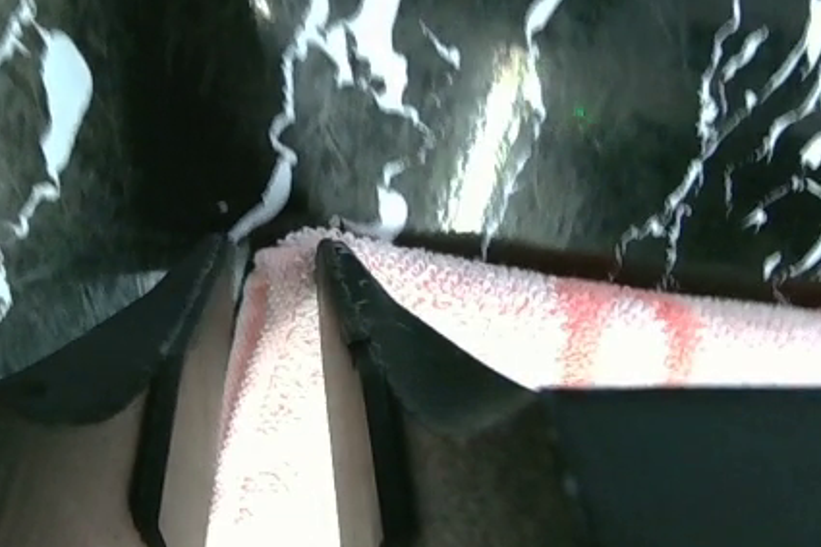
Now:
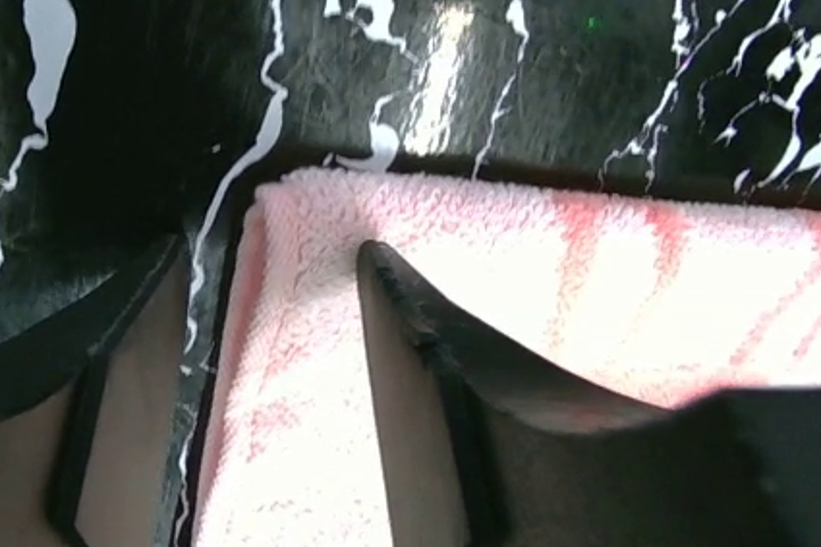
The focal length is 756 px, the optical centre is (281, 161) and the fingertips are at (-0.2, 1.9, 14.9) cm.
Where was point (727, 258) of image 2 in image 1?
[745, 360]
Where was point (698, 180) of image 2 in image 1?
[724, 265]
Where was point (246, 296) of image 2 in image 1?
[242, 361]
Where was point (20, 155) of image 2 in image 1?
[32, 203]
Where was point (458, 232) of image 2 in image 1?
[451, 311]
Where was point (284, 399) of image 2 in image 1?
[277, 459]
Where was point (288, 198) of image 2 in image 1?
[290, 262]
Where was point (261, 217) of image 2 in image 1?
[263, 283]
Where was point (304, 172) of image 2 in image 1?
[308, 234]
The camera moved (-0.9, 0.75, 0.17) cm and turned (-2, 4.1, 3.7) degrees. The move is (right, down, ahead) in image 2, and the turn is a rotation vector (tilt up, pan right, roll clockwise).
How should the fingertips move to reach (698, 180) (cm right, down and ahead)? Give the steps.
Same point in image 1: (724, 265)
Lens distortion: small
Corrected for the turn = (724, 265) rotated by (2, -4.1, -3.7) degrees = (657, 209)
Shift in x = 657 - 698 = -41 px
Pixels from centre = 657 - 281 = 376 px
Depth = (focal length * move right - pixels from centre * move ahead) / shift = (756 * (-0.9) - 376 * 0.17) / (-41) = (-680.4 - 63.92) / (-41) = -744.32 / (-41) = 18.2 cm
Right of the camera = (x - centre x) * depth / focal length = (698 - 281) * 18.2 / 756 = 10.0 cm
Down from the camera = (y - centre y) * depth / focal length = (180 - 161) * 18.2 / 756 = 0.5 cm
From the fingertips = (right, down, depth) - fingertips = (10.0, 0.5, 18.2) - (-0.2, 1.9, 14.9) = (10.2, -1.4, 3.3) cm
Would closing now pinch that exact spot? no
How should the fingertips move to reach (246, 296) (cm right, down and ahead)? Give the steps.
Same point in image 1: (242, 361)
Lens distortion: small
Corrected for the turn = (242, 361) rotated by (2, -4.1, -3.7) degrees = (200, 338)
Shift in x = 200 - 246 = -46 px
Pixels from centre = 200 - 281 = -81 px
Depth = (focal length * move right - pixels from centre * move ahead) / shift = (756 * (-0.9) - (-81) * 0.17) / (-46) = (-680.4 - (-13.77)) / (-46) = -666.63 / (-46) = 14.5 cm
Right of the camera = (x - centre x) * depth / focal length = (246 - 281) * 14.5 / 756 = -0.7 cm
Down from the camera = (y - centre y) * depth / focal length = (296 - 161) * 14.5 / 756 = 2.6 cm
From the fingertips = (right, down, depth) - fingertips = (-0.7, 2.6, 14.5) - (-0.2, 1.9, 14.9) = (-0.5, 0.7, -0.4) cm
Would closing now pinch that exact spot? yes
